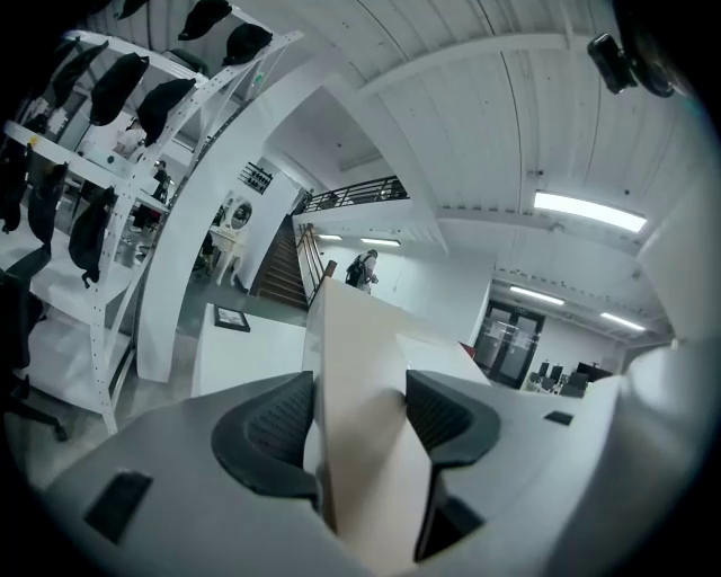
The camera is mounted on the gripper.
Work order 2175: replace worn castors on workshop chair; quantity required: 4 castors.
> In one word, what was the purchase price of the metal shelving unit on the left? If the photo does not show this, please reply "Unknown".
Unknown
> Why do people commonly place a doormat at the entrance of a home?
A doormat allows people to wipe dirt and moisture from their shoes before entering.
> Quick check: how far is pixel (x=367, y=393) from pixel (x=353, y=139)? Use centimetres. Just the number.
666
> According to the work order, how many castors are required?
The work order requires 4 castors.
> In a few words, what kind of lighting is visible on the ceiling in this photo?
Bright, elongated artificial lights
> How much distance lies between the spot near (x=352, y=417) and pixel (x=456, y=223), point to point? Use centimetres. Just the number.
334
> Is the spot near (x=352, y=417) out past 4 cm from the camera? Answer yes or no.
Yes.
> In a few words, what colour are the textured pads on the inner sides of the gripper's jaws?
Black or dark grey
> How far do you reckon pixel (x=450, y=212) is from pixel (x=366, y=211)? Use centimetres. Just the number.
197
